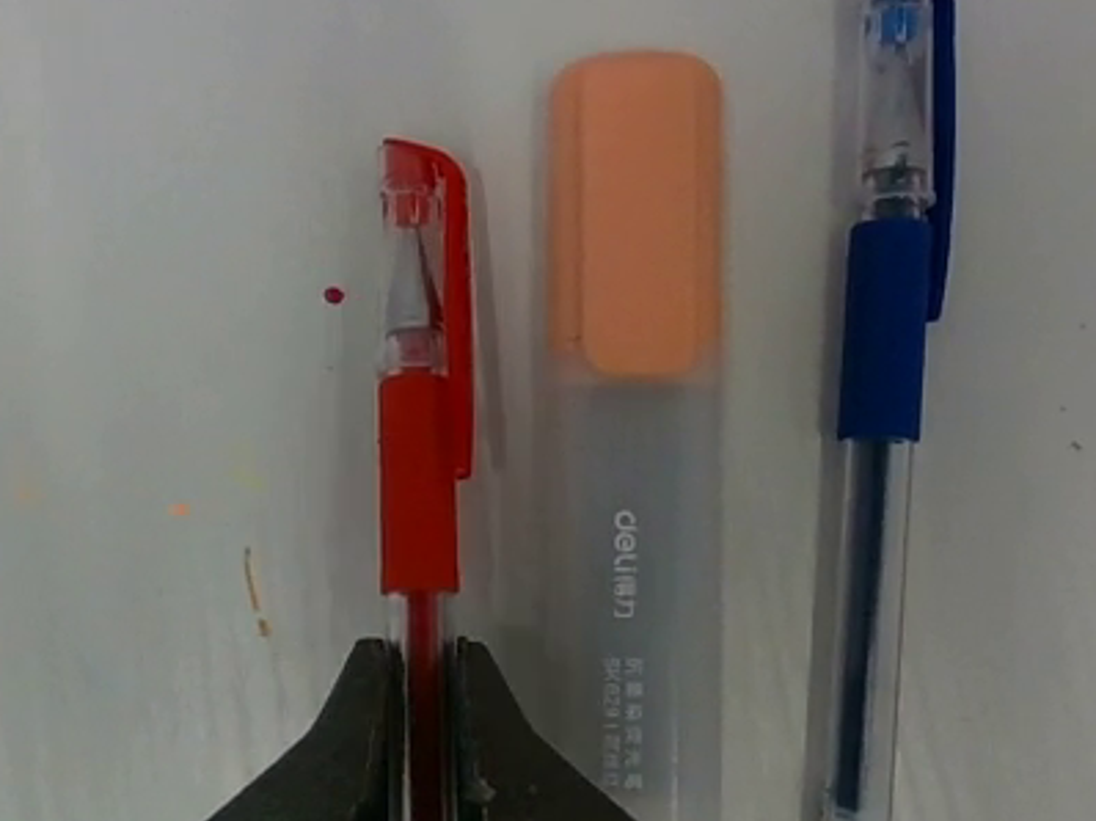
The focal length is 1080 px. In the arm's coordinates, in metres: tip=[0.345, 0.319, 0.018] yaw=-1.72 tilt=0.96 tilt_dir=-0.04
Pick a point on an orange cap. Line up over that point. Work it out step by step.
Orange cap: at (637, 141)
Spot straight below the gripper: (425, 673)
Offset right in the picture ≈ 0.029 m
Offset up in the picture ≈ 0.069 m
Picture right, in the arm's axes = (cos(yaw), sin(yaw)) = (cos(-1.72), sin(-1.72)) = (-0.149, -0.989)
Picture up, in the arm's axes = (-sin(yaw), cos(yaw)) = (0.989, -0.149)
Move = offset right × picture right + offset up × picture up = 0.029 × (-0.149, -0.989) + 0.069 × (0.989, -0.149) = (0.064, -0.039) m
Goal = tip + move = (0.345, 0.319) + (0.064, -0.039) = (0.409, 0.280) m
Distance to move = √(0.064² + (-0.039)²) = 0.075 m
Already lined up (within 0.02 m)? 0.075 ≥ 0.02, so no
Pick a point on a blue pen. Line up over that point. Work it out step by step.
Blue pen: at (899, 246)
Spot straight below the gripper: (425, 673)
Offset right in the picture ≈ 0.063 m
Offset up in the picture ≈ 0.056 m
Picture right, in the arm's axes = (cos(yaw), sin(yaw)) = (cos(-1.72), sin(-1.72)) = (-0.149, -0.989)
Picture up, in the arm's axes = (-sin(yaw), cos(yaw)) = (0.989, -0.149)
Move = offset right × picture right + offset up × picture up = 0.063 × (-0.149, -0.989) + 0.056 × (0.989, -0.149) = (0.046, -0.071) m
Goal = tip + move = (0.345, 0.319) + (0.046, -0.071) = (0.391, 0.248) m
Distance to move = √(0.046² + (-0.071)²) = 0.085 m
Already lined up (within 0.02 m)? 0.085 ≥ 0.02, so no
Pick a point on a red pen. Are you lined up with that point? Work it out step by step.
Red pen: at (428, 354)
Spot straight below the gripper: (425, 673)
Offset right in the picture ≈ 0.002 m
Offset up in the picture ≈ 0.043 m
Picture right, in the arm's axes = (cos(yaw), sin(yaw)) = (cos(-1.72), sin(-1.72)) = (-0.149, -0.989)
Picture up, in the arm's axes = (-sin(yaw), cos(yaw)) = (0.989, -0.149)
Move = offset right × picture right + offset up × picture up = 0.002 × (-0.149, -0.989) + 0.043 × (0.989, -0.149) = (0.042, -0.008) m
Goal = tip + move = (0.345, 0.319) + (0.042, -0.008) = (0.387, 0.311) m
Distance to move = √(0.042² + (-0.008)²) = 0.043 m
Lined up (within 0.02 m)? 0.043 ≥ 0.02, so no
